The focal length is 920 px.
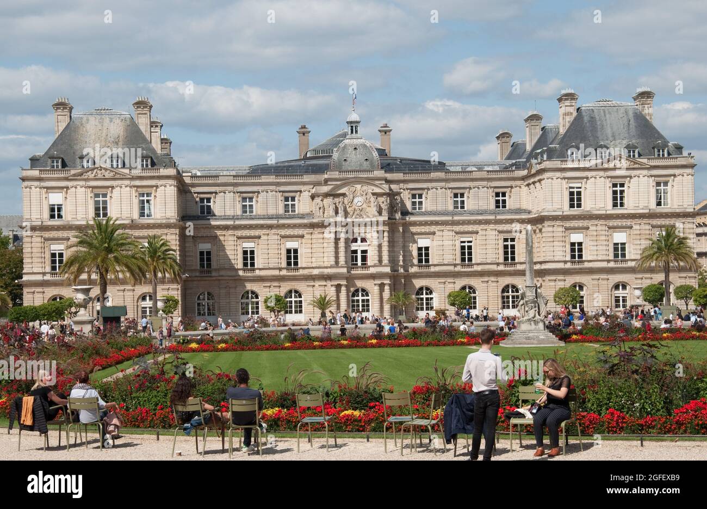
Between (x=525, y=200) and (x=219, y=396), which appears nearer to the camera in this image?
(x=219, y=396)

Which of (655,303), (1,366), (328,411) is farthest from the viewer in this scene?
(655,303)

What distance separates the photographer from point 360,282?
235ft

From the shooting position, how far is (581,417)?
756 inches

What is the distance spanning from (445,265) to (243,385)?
56.7 m

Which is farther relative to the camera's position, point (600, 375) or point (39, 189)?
point (39, 189)

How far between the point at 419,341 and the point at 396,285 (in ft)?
90.1

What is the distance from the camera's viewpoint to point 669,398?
65.5 feet

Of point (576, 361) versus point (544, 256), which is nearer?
point (576, 361)

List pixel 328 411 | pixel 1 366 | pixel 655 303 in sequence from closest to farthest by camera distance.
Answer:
pixel 328 411 < pixel 1 366 < pixel 655 303

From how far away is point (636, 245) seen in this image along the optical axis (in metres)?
71.6

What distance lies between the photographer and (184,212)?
2995 inches

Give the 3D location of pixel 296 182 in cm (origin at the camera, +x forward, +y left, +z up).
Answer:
(7694, 473, 598)

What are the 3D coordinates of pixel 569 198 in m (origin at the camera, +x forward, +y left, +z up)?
(71.56, -16.69, 4.34)

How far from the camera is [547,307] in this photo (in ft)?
230

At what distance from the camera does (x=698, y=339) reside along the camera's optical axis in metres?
44.7

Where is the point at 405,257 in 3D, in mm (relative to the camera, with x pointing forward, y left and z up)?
(73812, -4191, -261)

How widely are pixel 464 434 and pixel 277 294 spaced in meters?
52.9

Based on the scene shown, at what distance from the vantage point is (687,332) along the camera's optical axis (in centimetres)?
4603

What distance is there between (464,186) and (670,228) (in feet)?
58.8

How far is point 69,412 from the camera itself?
18.8 m

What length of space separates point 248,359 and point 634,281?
41705mm

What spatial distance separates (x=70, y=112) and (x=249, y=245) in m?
17.3
